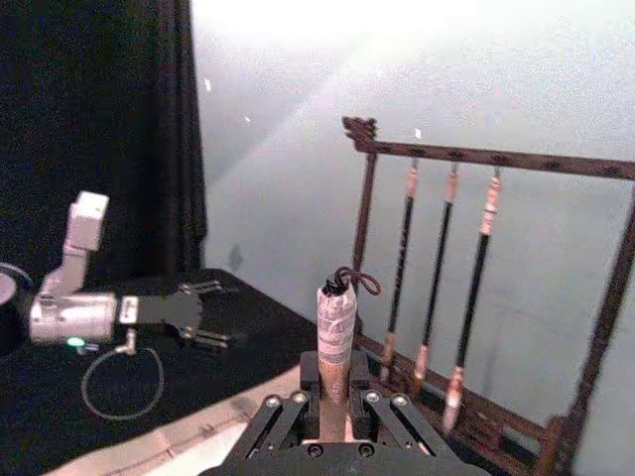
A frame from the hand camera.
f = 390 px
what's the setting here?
It's an indoor robot workspace with a black-covered table, a dark curtain and a pale wall.
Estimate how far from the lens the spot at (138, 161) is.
roughly 97.3 cm
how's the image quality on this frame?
It's grainy and a bit soft, with a blown-out bright patch at the top of the wall.
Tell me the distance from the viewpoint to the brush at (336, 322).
roughly 13.1 cm
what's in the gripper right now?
a stick-like handle with a patterned pale end and a dark cord loop
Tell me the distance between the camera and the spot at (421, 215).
roughly 55.0 cm
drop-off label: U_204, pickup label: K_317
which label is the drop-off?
The drop-off label is U_204.
